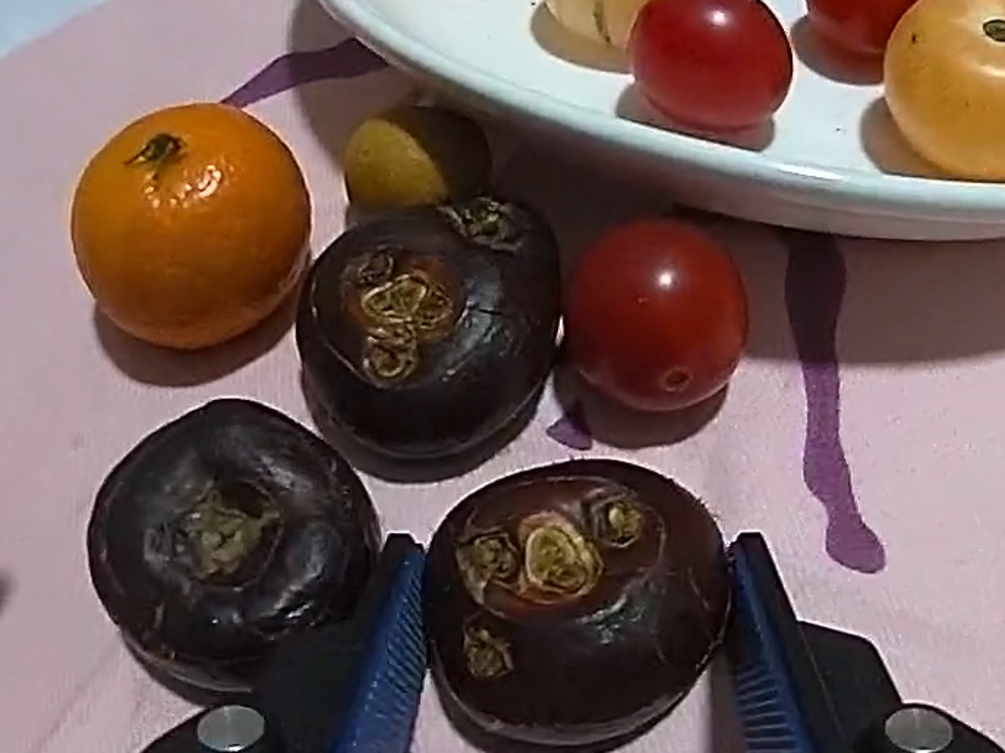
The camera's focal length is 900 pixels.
If the small yellow-green fruit near column 413, row 156 should be pushed toward the cherry tomato near column 655, row 311, do the fingers go on its left or right side in the camera image? Left.
Which way should a virtual pan shift the view, left or right, so that the cherry tomato near column 655, row 311 drifts toward the centre? Right.
